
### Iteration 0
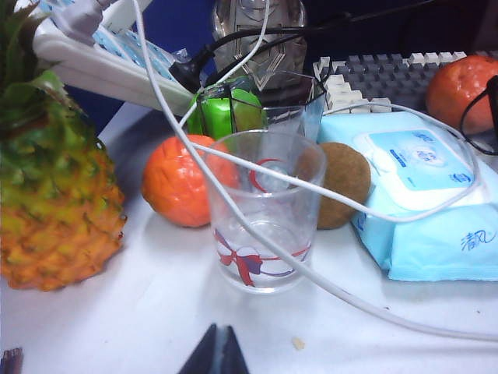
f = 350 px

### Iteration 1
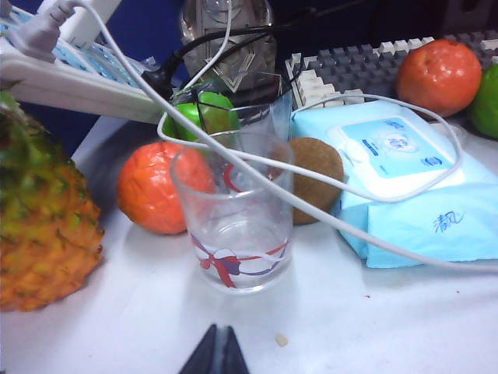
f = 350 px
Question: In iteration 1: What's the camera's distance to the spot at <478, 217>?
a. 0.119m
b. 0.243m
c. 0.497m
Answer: b. 0.243m

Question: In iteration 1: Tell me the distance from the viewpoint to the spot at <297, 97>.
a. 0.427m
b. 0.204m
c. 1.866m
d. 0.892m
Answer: a. 0.427m

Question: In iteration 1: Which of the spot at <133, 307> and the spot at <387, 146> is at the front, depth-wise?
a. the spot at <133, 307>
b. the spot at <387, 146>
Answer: a. the spot at <133, 307>

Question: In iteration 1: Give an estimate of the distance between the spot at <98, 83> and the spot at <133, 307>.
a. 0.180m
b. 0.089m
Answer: a. 0.180m

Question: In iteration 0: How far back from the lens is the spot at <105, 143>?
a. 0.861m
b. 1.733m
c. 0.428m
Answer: c. 0.428m

